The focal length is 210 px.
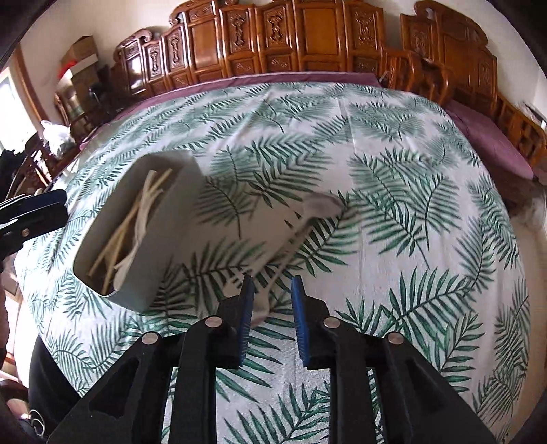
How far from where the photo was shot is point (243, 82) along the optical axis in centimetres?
88.0

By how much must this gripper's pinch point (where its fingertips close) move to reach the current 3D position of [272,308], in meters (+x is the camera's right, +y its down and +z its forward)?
(-0.001, 0.032, 0.048)

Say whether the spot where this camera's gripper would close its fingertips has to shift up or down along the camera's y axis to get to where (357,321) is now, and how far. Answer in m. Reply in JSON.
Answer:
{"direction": "down", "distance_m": 0.042}

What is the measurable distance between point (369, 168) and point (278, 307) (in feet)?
0.701

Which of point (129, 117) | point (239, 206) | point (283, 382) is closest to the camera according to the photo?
point (283, 382)

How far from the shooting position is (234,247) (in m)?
0.218

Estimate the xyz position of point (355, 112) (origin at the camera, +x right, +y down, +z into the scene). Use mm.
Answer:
(168, -240, 354)

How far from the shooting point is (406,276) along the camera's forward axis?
0.172 m

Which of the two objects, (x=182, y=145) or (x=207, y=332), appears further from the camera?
(x=182, y=145)

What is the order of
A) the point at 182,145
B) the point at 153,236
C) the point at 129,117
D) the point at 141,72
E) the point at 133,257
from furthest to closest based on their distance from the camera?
the point at 141,72 > the point at 129,117 > the point at 182,145 > the point at 153,236 > the point at 133,257

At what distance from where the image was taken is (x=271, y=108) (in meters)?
0.394

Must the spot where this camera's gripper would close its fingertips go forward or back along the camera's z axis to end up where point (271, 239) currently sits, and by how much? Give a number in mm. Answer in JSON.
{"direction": "forward", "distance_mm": 88}

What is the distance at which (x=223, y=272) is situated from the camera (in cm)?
20.4

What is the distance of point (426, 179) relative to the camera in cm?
23.4

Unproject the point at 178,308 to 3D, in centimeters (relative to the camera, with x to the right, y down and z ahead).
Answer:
(-9.4, 7.9, 18.6)

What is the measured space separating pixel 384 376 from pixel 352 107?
1.513 feet

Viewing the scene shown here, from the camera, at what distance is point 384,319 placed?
6.11 inches

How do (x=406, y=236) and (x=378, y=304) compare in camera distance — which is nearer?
(x=378, y=304)

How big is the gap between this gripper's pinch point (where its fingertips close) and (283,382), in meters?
0.089

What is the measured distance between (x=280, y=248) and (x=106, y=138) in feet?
2.655

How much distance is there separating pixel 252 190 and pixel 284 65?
43.08 inches

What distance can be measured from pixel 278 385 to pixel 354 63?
1.283 meters

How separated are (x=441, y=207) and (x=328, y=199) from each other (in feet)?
0.520

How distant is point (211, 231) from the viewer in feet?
0.768

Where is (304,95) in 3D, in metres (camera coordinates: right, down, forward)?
(0.077, -0.320, 0.421)

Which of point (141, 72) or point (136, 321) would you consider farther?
point (141, 72)

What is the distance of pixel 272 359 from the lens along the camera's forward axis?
15.2cm
